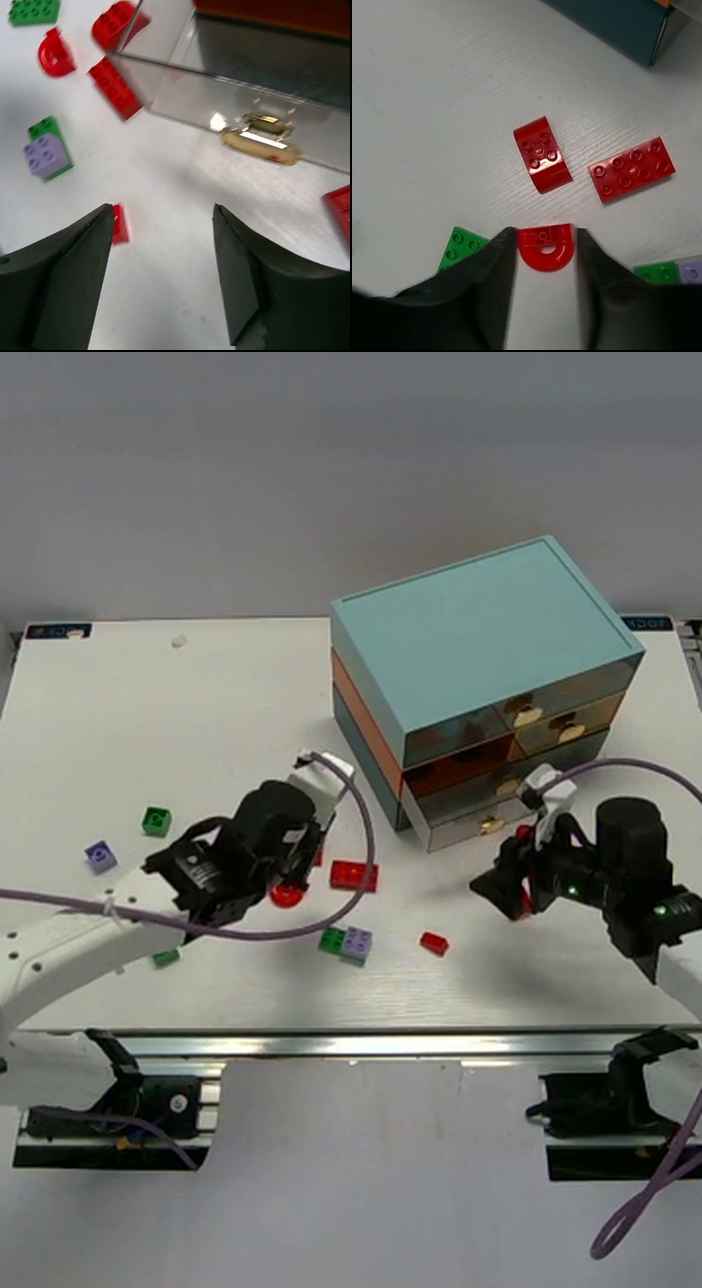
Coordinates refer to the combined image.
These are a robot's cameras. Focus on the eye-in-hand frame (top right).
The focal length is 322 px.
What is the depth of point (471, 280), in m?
0.086
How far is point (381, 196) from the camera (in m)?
0.309
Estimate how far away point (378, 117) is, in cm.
31.5
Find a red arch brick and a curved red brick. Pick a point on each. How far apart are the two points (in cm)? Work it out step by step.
Red arch brick: pixel (544, 247), depth ~ 27.8 cm
Curved red brick: pixel (542, 155), depth ~ 27.0 cm
Offset in the image plane ~ 7.9 cm
Depth offset = 27.8 - 27.0 = 0.8 cm
Straight-line distance = sqrt(offset in the image plane**2 + depth offset**2) = sqrt(7.9**2 + 0.8**2) = 7.9 cm
